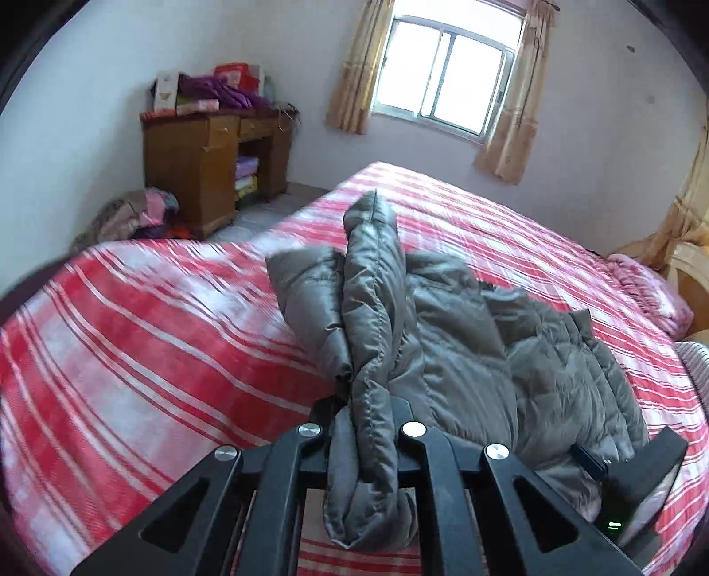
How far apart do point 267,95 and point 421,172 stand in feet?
4.703

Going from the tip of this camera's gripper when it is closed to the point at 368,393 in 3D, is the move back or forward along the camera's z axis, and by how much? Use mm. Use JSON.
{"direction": "back", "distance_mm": 33}

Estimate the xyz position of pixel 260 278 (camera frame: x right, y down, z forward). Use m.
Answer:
(-0.129, -0.038, 0.346)

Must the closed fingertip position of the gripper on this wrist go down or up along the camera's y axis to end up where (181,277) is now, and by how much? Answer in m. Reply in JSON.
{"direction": "up", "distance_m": 0.073}

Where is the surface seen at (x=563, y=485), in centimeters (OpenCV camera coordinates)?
(18.1, 15.6, 15.3)

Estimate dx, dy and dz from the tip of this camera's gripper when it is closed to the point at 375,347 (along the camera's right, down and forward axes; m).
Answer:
(0.007, -0.018, -0.014)

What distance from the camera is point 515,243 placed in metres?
0.762

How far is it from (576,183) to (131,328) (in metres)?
2.714

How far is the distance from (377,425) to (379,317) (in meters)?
0.057

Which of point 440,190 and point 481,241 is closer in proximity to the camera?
point 481,241

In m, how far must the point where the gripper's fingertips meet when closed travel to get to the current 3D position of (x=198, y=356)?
0.174

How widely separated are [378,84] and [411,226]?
1.872 m

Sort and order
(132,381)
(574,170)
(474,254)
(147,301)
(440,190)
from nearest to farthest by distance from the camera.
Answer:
(132,381), (147,301), (474,254), (440,190), (574,170)

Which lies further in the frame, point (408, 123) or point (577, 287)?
point (408, 123)

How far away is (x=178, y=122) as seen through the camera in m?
0.978

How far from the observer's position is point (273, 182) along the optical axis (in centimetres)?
196.4

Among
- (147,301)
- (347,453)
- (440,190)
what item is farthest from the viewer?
(440,190)

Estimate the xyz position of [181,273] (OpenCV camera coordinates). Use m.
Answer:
(-0.225, -0.044, 0.297)

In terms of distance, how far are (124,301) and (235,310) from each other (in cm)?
14.3

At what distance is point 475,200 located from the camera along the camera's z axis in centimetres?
115.2

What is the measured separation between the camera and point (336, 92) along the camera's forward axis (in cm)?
165.0

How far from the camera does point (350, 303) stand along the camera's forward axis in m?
0.136

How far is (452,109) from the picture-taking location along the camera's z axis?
5.561ft

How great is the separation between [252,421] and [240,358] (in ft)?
0.219

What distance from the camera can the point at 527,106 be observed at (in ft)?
4.435

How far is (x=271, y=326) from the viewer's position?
284 millimetres
